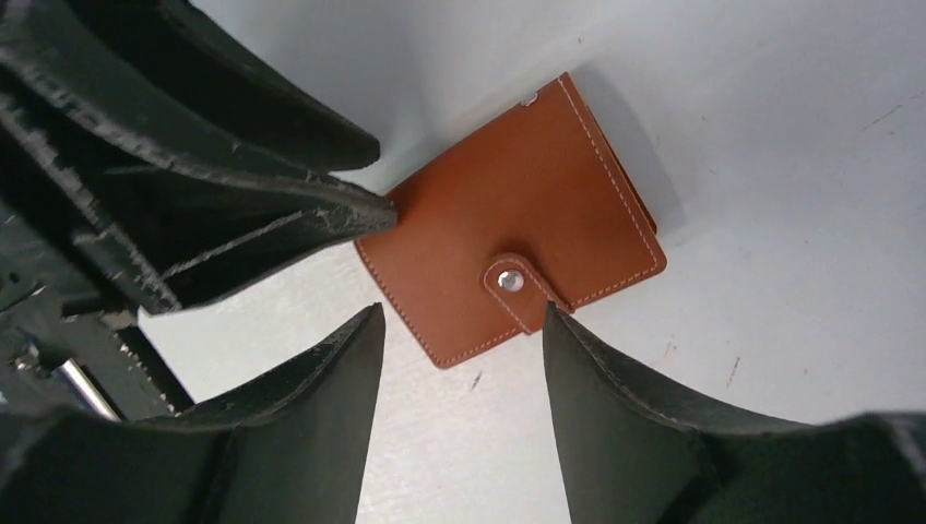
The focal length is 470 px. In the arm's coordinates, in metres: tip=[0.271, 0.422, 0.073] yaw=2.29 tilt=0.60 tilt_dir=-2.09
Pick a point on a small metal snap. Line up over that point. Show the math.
Small metal snap: pixel (509, 278)
Going straight down, the gripper lands at: (480, 280)
Offset right in the picture ≈ 0.011 m
Offset up in the picture ≈ 0.001 m
Picture right, in the arm's axes = (cos(yaw), sin(yaw)) = (cos(2.29), sin(2.29)) = (-0.659, 0.752)
Picture up, in the arm's axes = (-sin(yaw), cos(yaw)) = (-0.752, -0.659)
Move = offset right * picture right + offset up * picture up = 0.011 * (-0.659, 0.752) + 0.001 * (-0.752, -0.659) = (-0.008, 0.008) m
New position = tip + move = (0.271, 0.422) + (-0.008, 0.008) = (0.263, 0.430) m
Length of the move = sqrt((-0.008)^2 + 0.008^2) = 0.011 m
Lined up before moving (within 0.02 m)? 0.011 < 0.02, so yes
